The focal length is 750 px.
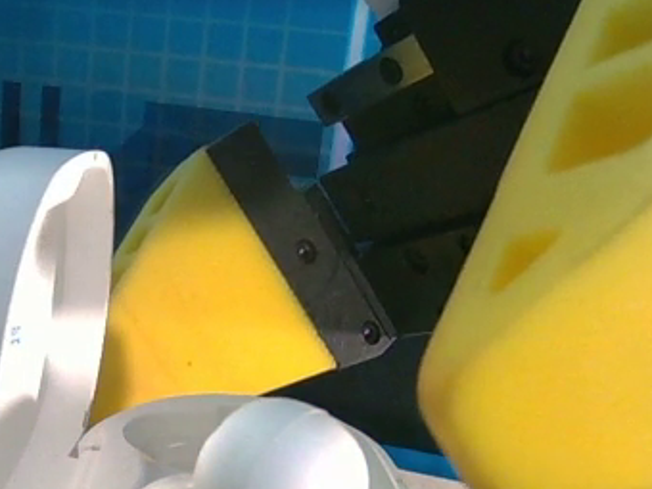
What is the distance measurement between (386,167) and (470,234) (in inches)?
0.91

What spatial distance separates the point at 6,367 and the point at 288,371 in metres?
0.104

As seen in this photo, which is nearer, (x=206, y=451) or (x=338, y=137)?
(x=206, y=451)

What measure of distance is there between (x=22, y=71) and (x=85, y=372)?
70.2cm

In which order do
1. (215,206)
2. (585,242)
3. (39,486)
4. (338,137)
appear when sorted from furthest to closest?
(338,137) → (215,206) → (39,486) → (585,242)

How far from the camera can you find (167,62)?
0.708 meters

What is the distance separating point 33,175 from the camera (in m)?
0.070

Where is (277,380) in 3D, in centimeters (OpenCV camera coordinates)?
(-1.0, 2.9, 15.7)

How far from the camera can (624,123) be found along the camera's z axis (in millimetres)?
66

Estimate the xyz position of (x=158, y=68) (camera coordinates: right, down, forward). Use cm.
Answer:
(-16.0, -16.8, 70.9)

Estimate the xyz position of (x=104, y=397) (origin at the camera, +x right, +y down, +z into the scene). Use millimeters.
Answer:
(-41, 28, 133)

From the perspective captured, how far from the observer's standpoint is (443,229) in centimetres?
15.9

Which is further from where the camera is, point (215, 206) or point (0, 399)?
point (215, 206)

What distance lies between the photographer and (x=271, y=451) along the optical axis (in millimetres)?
68

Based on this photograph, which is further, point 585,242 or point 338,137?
point 338,137

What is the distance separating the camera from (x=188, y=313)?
5.79 inches

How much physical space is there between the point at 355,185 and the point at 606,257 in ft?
0.391

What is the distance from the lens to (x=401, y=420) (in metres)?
0.738

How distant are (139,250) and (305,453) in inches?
3.49

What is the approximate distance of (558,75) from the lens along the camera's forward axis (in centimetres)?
7.1

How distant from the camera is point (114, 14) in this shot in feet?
2.314

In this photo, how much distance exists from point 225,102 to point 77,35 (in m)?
0.161

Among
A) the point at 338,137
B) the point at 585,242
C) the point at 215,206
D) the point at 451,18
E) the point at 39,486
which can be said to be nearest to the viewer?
the point at 585,242
